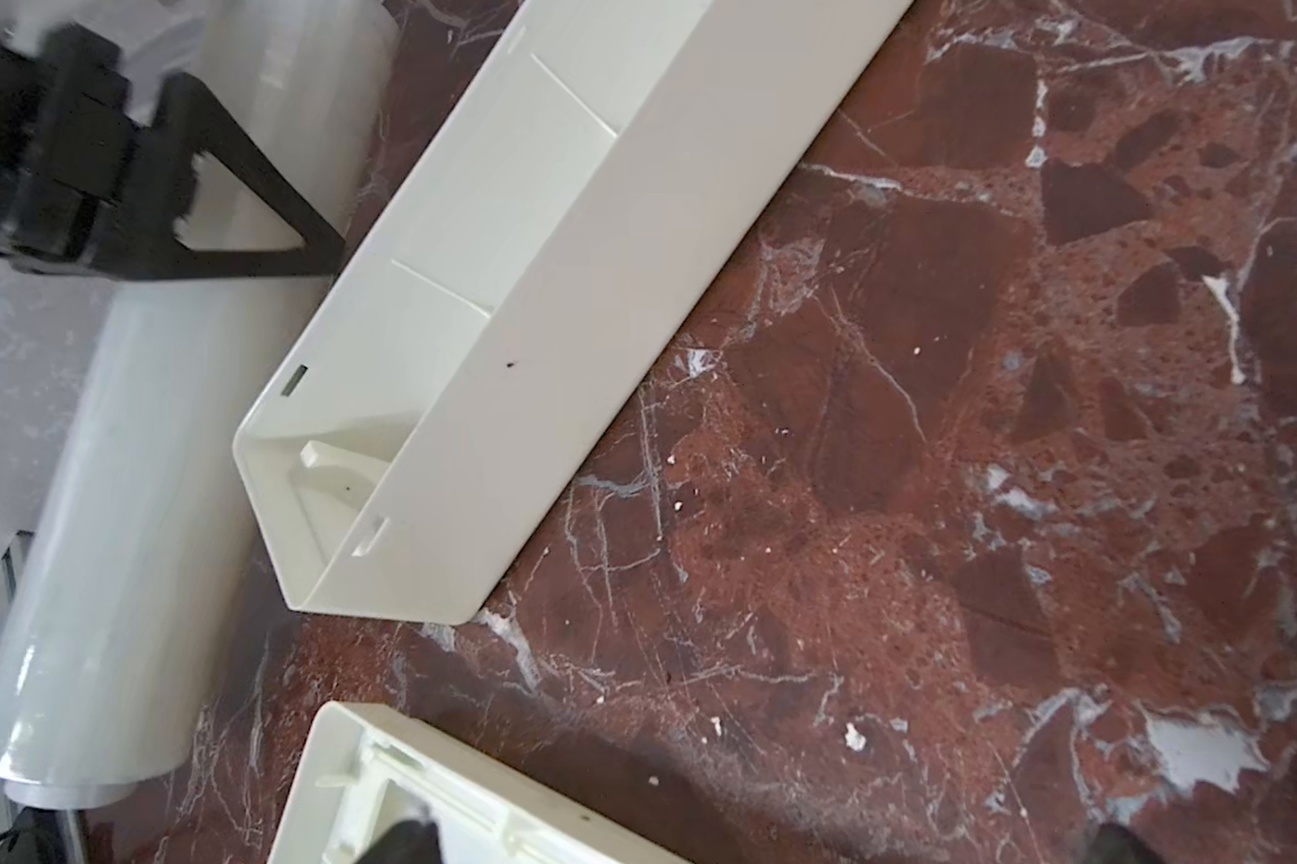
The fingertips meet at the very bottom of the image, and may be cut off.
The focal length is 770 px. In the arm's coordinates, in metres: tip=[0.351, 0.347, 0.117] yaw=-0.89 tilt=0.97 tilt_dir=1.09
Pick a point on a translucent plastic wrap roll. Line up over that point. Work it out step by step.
Translucent plastic wrap roll: pixel (125, 598)
Where the gripper would land: (988, 812)
Error right in the image ≈ -0.297 m
Error up in the image ≈ 0.061 m
Image right, in the arm's axes = (cos(yaw), sin(yaw)) = (cos(-0.89), sin(-0.89)) = (0.629, -0.777)
Image up, in the arm's axes = (-sin(yaw), cos(yaw)) = (0.777, 0.629)
Move = error right × image right + error up × image up = -0.297 × (0.629, -0.777) + 0.061 × (0.777, 0.629) = (-0.139, 0.269) m
Goal = tip + move = (0.351, 0.347) + (-0.139, 0.269) = (0.212, 0.616) m
Distance to move = √((-0.139)² + 0.269²) = 0.303 m
Lined up before moving (within 0.02 m)? 0.303 ≥ 0.02, so no
